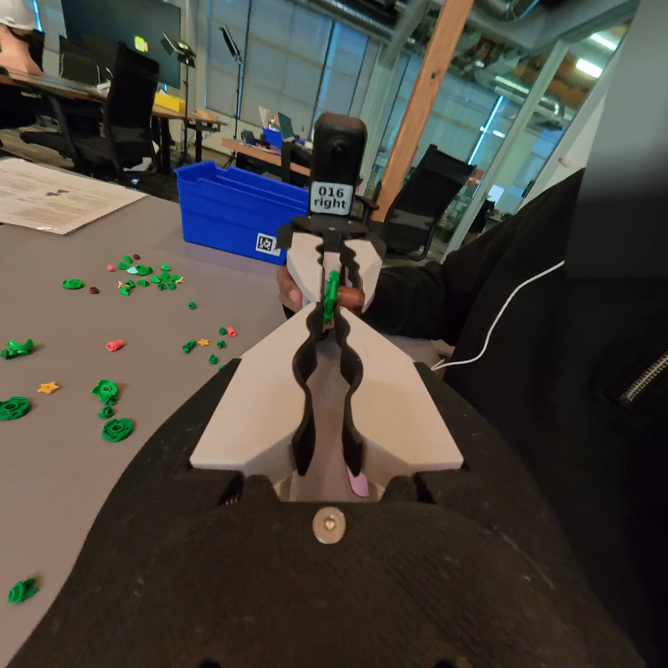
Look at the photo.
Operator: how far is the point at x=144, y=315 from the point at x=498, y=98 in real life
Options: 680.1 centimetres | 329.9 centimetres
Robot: 680.1 centimetres
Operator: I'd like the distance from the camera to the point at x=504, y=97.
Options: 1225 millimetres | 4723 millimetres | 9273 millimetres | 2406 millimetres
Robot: 4723 millimetres
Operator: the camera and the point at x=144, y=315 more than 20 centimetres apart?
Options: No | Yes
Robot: Yes
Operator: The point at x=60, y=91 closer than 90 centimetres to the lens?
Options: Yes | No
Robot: No
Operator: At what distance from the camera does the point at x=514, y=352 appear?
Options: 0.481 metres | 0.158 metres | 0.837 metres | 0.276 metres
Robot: 0.276 metres
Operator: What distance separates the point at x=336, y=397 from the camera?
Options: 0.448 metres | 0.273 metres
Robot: 0.273 metres
